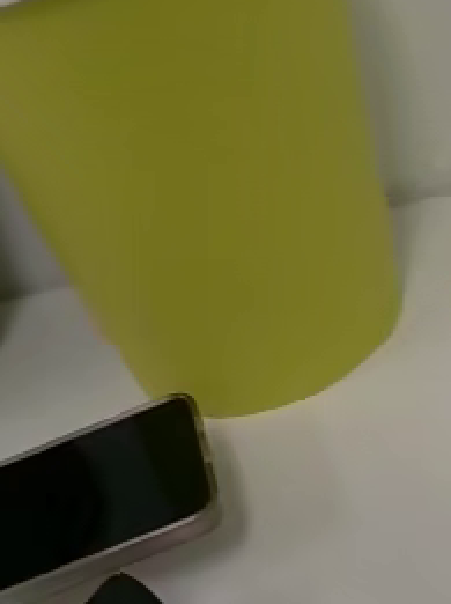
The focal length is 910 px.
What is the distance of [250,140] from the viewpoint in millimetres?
370

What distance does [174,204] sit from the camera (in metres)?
0.382

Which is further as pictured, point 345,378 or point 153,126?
point 345,378

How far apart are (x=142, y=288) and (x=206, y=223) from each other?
0.159 ft

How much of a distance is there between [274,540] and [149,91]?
18.8 centimetres

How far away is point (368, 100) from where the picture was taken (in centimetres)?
53.4

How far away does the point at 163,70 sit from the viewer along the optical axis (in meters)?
0.341

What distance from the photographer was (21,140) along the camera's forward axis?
1.227 ft

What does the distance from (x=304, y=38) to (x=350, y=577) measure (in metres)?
0.212

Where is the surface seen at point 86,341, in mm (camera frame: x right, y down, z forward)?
(-85, 23, 563)

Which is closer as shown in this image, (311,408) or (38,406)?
(311,408)

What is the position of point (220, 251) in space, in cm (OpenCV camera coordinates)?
(-0.2, -2.3, 39.7)

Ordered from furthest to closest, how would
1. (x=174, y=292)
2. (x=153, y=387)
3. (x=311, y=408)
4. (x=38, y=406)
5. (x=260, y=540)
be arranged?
(x=38, y=406), (x=153, y=387), (x=311, y=408), (x=174, y=292), (x=260, y=540)

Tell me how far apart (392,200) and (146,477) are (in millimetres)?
270

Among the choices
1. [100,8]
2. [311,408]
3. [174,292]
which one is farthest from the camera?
[311,408]

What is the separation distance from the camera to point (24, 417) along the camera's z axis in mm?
520

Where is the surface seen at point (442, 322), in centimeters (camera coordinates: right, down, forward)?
(10.9, 1.0, 45.7)

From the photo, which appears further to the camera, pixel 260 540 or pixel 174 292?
pixel 174 292

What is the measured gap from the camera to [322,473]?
40.3 cm

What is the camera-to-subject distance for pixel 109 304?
438 millimetres

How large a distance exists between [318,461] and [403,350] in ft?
0.256

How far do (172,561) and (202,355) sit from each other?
0.093m

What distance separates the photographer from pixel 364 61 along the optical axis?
1.703ft
